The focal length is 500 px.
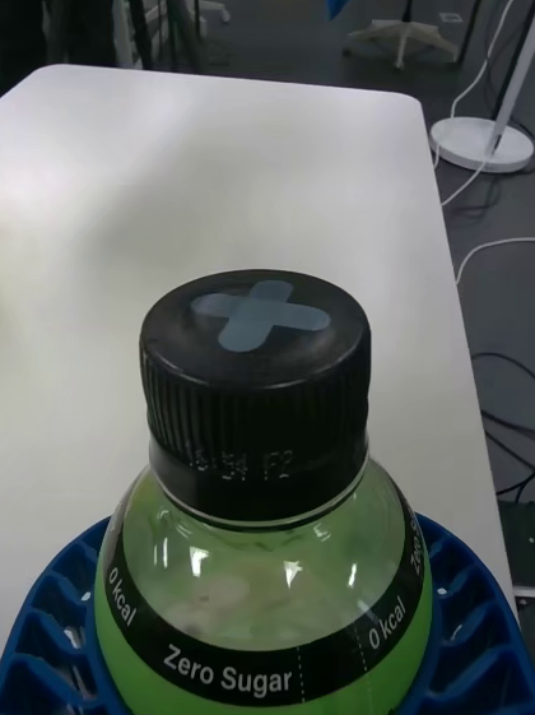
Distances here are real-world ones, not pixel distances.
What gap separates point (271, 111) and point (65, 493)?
2.024 ft

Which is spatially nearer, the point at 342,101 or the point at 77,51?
the point at 342,101

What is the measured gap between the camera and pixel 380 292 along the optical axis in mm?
460

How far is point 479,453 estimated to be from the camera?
1.150 feet

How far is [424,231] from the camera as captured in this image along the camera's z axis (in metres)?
0.530

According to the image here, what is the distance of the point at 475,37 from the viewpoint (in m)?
3.284

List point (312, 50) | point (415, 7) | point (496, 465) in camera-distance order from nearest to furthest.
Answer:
point (496, 465) → point (312, 50) → point (415, 7)

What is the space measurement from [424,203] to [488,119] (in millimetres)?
2455

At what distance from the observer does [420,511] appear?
0.318m

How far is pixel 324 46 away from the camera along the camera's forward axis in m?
3.209

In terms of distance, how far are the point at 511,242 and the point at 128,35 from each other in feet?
5.441

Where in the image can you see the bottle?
(265, 563)

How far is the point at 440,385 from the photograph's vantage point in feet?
1.275

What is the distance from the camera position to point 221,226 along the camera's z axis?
518 mm

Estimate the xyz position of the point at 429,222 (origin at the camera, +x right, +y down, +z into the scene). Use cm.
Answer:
(17.7, -14.7, 54.2)

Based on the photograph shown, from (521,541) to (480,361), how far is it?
2.265 feet

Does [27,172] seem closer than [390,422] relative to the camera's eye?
No

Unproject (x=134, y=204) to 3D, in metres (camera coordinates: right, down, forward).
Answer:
(-0.144, -0.165, 0.538)
